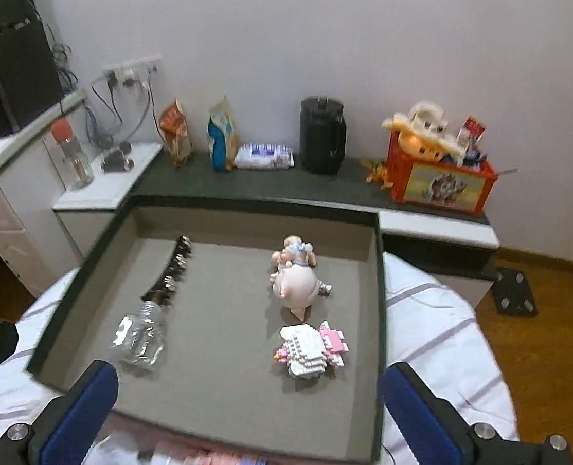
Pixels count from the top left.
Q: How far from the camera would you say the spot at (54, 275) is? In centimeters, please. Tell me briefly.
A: Along the camera's viewing axis, the spot at (54, 275) is 93.3 cm out.
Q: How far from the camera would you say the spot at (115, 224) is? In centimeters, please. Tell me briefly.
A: Along the camera's viewing axis, the spot at (115, 224) is 31.7 cm out.
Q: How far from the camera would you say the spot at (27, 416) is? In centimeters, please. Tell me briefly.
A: Along the camera's viewing axis, the spot at (27, 416) is 18.9 cm out.
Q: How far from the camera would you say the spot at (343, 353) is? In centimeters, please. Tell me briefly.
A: Along the camera's viewing axis, the spot at (343, 353) is 26.2 cm out.
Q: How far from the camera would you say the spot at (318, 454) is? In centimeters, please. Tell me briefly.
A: Along the camera's viewing axis, the spot at (318, 454) is 19.6 cm out.
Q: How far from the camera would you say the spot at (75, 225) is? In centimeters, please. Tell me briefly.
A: Along the camera's viewing axis, the spot at (75, 225) is 95.4 cm out.
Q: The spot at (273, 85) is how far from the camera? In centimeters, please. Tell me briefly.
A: The spot at (273, 85) lies at roughly 97.6 cm from the camera.
